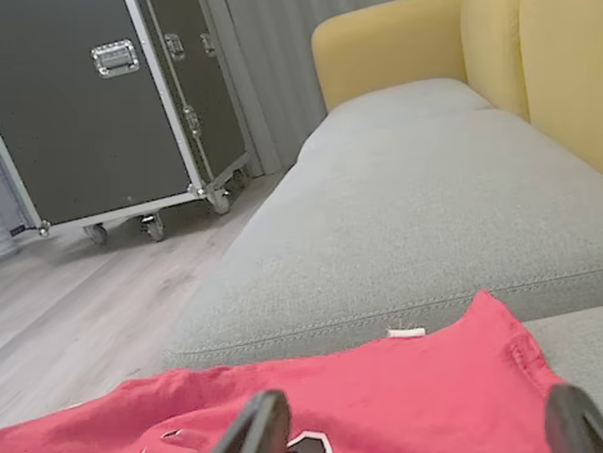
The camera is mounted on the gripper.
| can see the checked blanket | nope |
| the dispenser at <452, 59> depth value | not in this picture |
